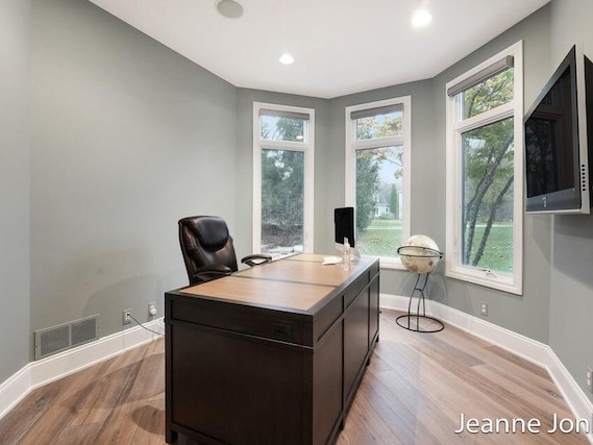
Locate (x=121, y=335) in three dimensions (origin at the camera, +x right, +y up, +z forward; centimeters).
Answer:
(-151, -98, 258)

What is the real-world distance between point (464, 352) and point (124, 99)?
147 inches

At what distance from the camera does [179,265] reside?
3170 mm

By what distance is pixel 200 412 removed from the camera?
1426 mm

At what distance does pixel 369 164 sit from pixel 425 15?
1.85 meters

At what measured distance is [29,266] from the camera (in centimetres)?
203

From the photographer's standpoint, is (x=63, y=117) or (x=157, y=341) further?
(x=157, y=341)

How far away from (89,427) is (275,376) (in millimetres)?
1256

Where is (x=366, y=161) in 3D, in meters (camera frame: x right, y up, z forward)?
(0.98, 0.85, 4.01)

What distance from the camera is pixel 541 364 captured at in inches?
90.4

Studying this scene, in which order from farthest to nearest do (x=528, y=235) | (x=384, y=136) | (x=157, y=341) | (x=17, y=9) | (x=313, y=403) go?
(x=384, y=136), (x=157, y=341), (x=528, y=235), (x=17, y=9), (x=313, y=403)

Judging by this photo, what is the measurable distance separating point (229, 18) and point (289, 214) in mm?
2376

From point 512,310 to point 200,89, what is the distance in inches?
154

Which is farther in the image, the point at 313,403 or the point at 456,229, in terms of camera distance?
the point at 456,229

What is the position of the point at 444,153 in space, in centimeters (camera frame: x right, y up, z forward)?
(172, 80, 332)

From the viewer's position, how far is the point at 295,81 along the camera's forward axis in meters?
3.71

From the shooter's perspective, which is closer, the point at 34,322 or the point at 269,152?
the point at 34,322

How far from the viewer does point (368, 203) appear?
13.2 ft

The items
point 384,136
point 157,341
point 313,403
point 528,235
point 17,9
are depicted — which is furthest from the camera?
point 384,136

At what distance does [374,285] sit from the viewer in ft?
8.19

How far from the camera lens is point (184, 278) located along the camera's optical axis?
3.24m

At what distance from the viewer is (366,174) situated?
13.2ft

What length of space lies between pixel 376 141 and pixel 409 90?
72cm
